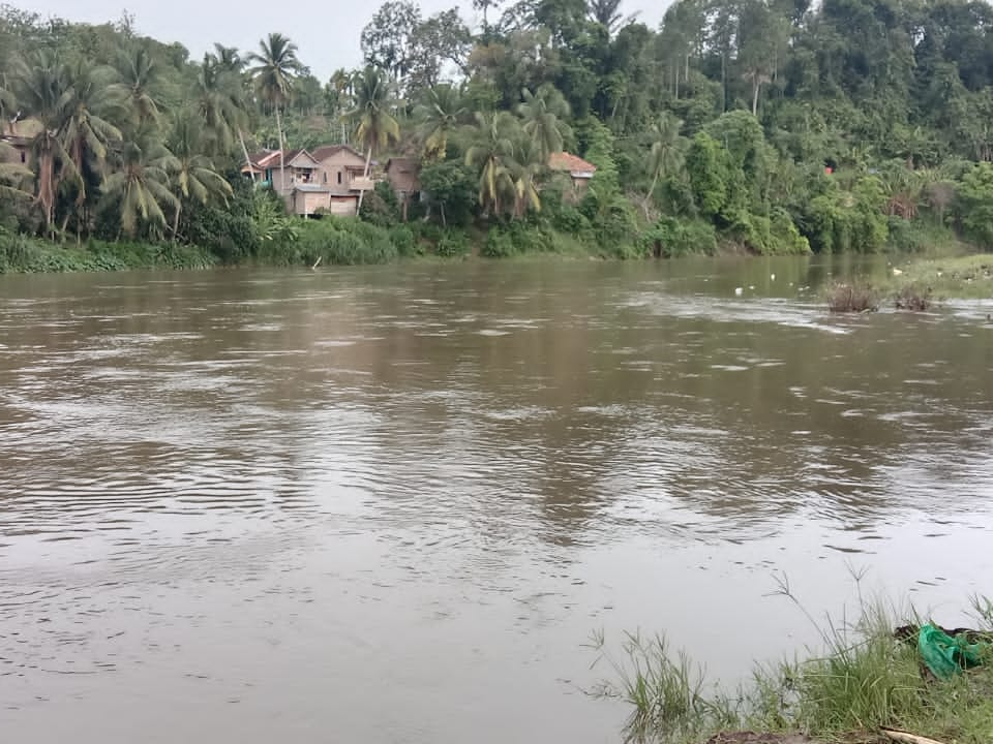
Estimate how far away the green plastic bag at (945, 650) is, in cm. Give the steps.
Edge pixels: (918, 650), (981, 651)
Actual span ≈ 23.5 cm
Span in pixels = √((981 − 918)² + (651 − 650)²) = 63 px
Focal length ≈ 1170 px
Depth = focal length × actual span / span in pixels = 1170 × 23.5 / 63 = 436.4 cm
